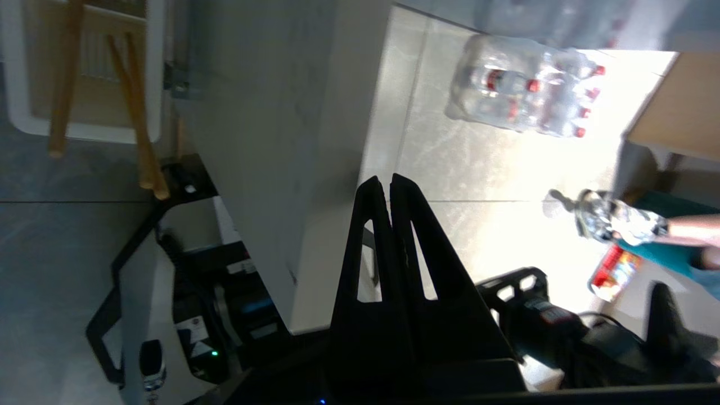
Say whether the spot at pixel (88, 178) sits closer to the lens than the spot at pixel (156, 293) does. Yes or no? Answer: No.
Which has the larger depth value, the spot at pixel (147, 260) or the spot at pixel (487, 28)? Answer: The spot at pixel (487, 28).
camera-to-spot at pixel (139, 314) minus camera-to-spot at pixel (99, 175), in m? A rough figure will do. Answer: About -0.10 m.
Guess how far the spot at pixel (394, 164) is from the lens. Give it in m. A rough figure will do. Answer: About 1.12 m.
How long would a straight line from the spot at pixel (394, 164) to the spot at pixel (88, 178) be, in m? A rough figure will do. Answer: About 0.76 m.
